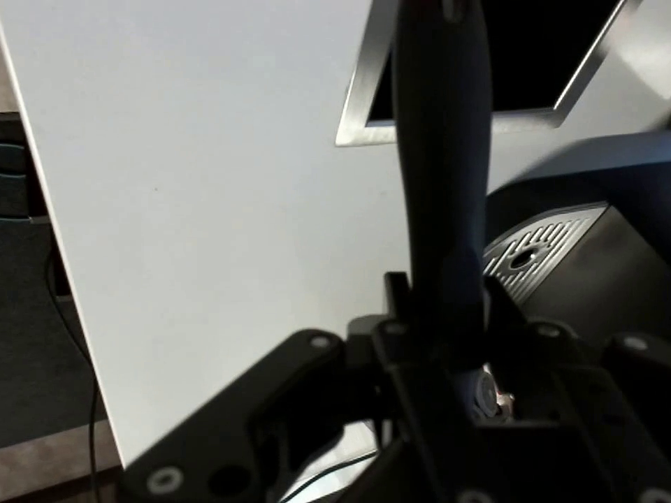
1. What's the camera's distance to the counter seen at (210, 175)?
Somewhere near 0.289 meters.
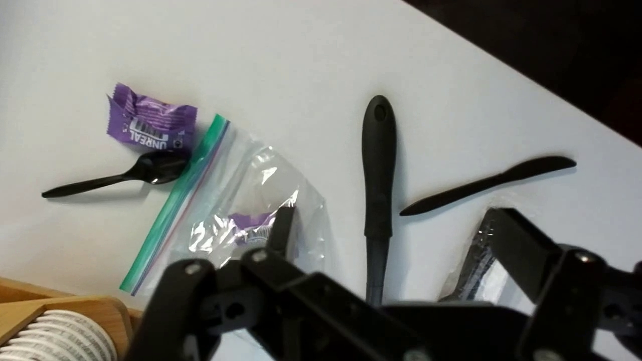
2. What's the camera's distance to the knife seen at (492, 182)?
Somewhere near 0.327 meters.
